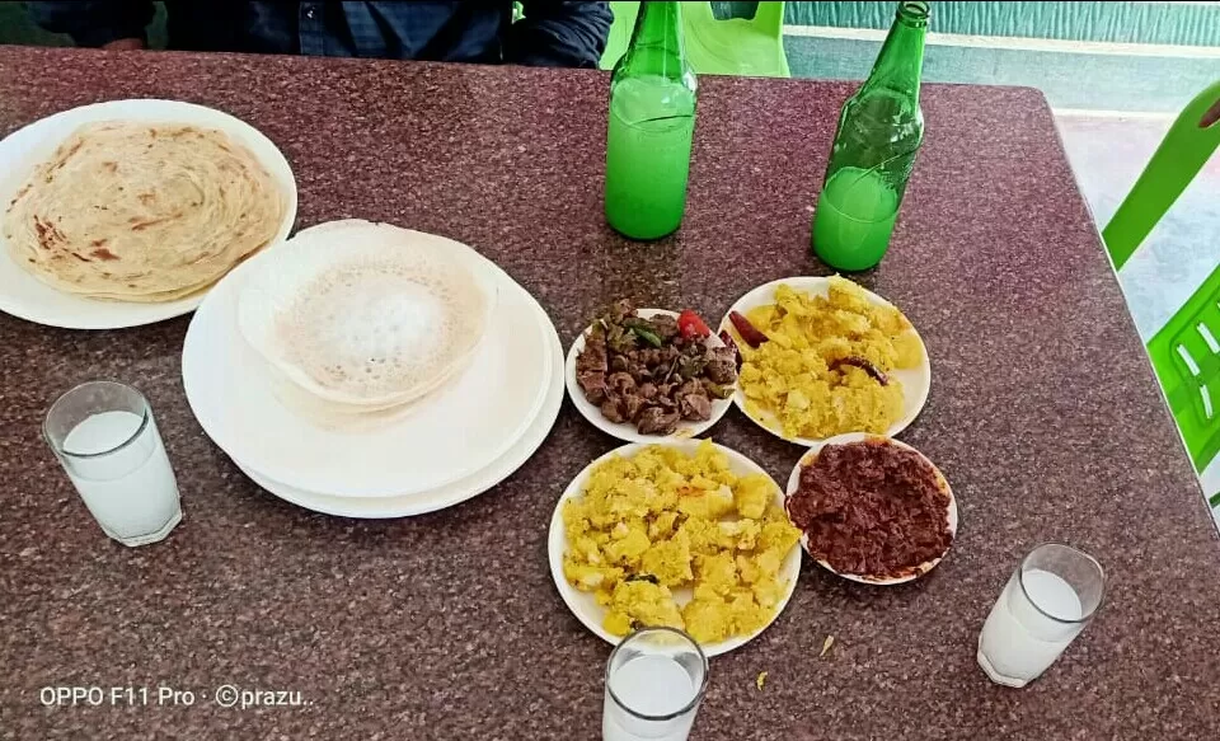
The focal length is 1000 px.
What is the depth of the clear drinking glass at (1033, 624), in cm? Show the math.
Opposite edges: (1082, 551), (993, 682)
Physical size ~ 13.9 cm
Size in pixels = sqrt((1082 - 993)**2 + (682 - 551)**2) = 158 px
Distance from the camera = focal length * physical size / size in pixels = 1000 * 13.9 / 158 = 88.0 cm
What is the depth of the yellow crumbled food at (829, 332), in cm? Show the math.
Opposite edges: (739, 371), (930, 370)
Physical size ~ 21.7 cm
Size in pixels = sqrt((930 - 739)**2 + (371 - 370)**2) = 191 px
Distance from the camera = focal length * physical size / size in pixels = 1000 * 21.7 / 191 = 113.6 cm
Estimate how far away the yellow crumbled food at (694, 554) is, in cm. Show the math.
Opposite edges: (562, 542), (798, 542)
Physical size ~ 22.5 cm
Size in pixels = 798 - 562 = 236 px
Distance from the camera = focal length * physical size / size in pixels = 1000 * 22.5 / 236 = 95.3 cm
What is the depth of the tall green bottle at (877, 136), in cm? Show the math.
Opposite edges: (914, 1), (845, 273)
Physical size ~ 34.3 cm
Size in pixels = sqrt((914 - 845)**2 + (273 - 1)**2) = 281 px
Distance from the camera = focal length * physical size / size in pixels = 1000 * 34.3 / 281 = 122.1 cm
